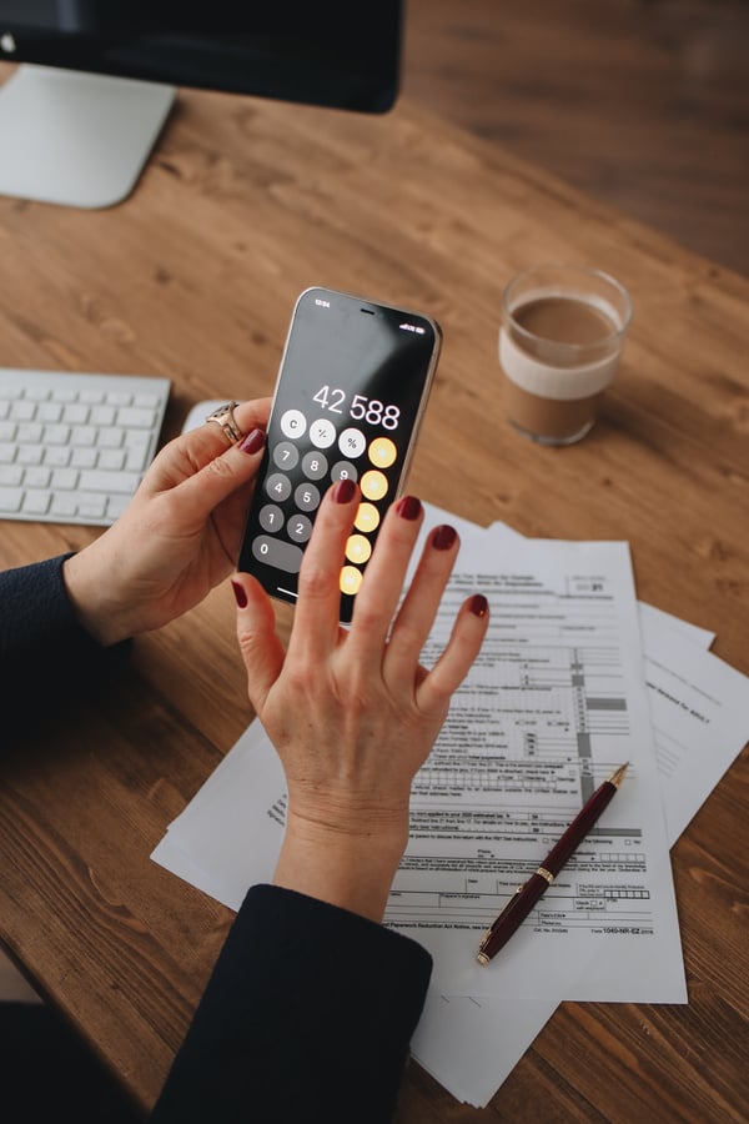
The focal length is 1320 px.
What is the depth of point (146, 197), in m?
0.93
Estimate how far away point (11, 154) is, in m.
0.95
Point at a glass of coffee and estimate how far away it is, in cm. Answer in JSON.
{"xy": [559, 349], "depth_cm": 73.5}
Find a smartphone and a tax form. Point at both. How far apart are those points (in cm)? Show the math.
Smartphone: at (338, 431), depth: about 66.4 cm
Tax form: at (539, 782), depth: about 66.2 cm
Difference in the image plane: about 20.3 cm
Depth difference = 66.4 - 66.2 = 0.2 cm
Distance = sqrt(difference in the image plane^2 + depth difference^2) = sqrt(20.3^2 + 0.2^2) = 20.3 cm
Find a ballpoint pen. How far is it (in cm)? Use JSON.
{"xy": [547, 869], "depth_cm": 62.6}
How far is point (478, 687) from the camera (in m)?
0.69
